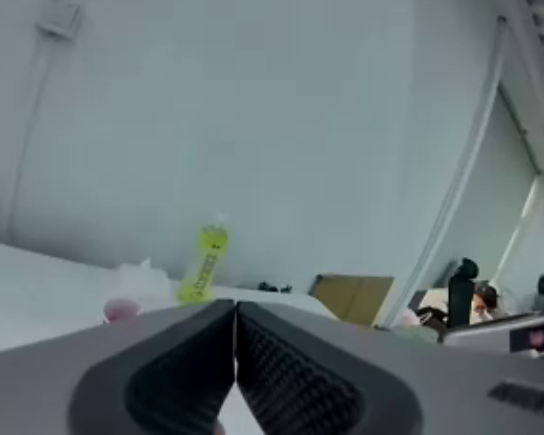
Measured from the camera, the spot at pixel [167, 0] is 505 millimetres away.
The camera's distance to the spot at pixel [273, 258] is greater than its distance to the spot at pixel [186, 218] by 246 millimetres.
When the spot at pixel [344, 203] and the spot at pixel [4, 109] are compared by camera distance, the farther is the spot at pixel [344, 203].
